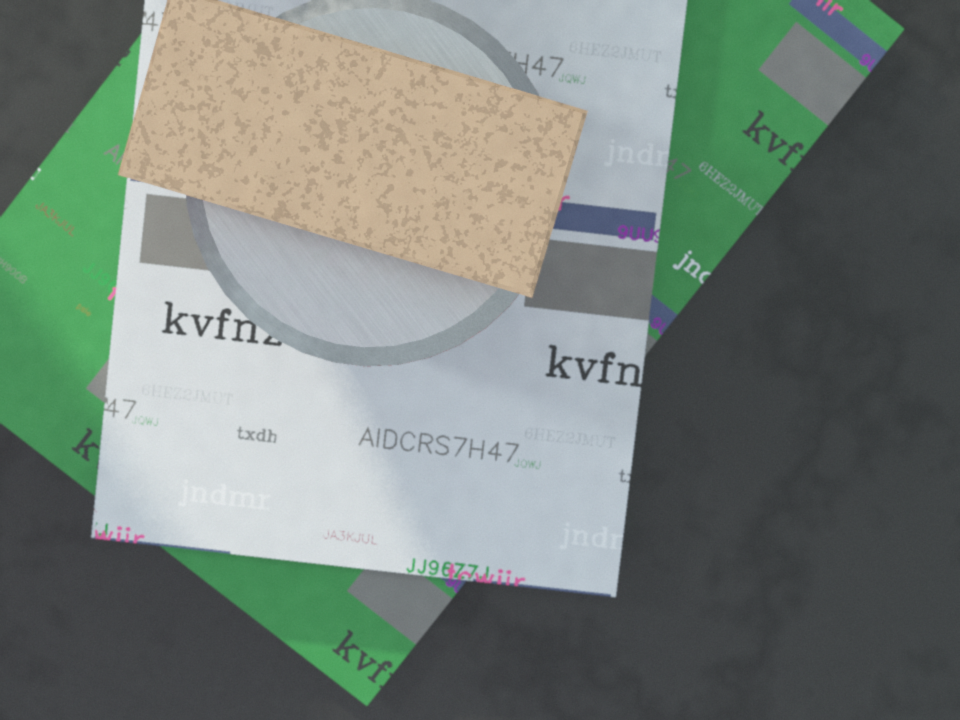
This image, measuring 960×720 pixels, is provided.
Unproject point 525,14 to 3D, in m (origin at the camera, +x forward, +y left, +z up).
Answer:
(0.426, -0.012, 0.090)

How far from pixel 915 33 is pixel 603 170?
98 millimetres

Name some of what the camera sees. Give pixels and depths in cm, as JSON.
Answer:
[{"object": "box", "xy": [352, 142], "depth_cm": 28.7}]

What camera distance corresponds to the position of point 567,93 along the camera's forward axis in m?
0.427

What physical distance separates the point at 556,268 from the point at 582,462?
5.2cm

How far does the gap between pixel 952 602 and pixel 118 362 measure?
240mm

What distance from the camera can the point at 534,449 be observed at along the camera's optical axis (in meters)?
0.432

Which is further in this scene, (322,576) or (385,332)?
(322,576)

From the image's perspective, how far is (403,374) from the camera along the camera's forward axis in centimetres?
43.1

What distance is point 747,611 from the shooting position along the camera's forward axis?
18.06 inches

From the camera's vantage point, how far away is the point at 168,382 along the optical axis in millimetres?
432

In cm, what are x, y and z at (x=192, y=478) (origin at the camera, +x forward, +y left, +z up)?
(43.3, 7.6, -3.1)

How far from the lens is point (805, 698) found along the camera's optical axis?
0.460 metres

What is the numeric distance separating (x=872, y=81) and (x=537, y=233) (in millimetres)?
197

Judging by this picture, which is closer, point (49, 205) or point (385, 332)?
point (385, 332)

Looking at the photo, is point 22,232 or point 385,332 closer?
point 385,332

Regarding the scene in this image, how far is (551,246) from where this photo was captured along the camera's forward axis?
429 millimetres

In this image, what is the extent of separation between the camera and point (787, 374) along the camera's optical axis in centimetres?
45.5
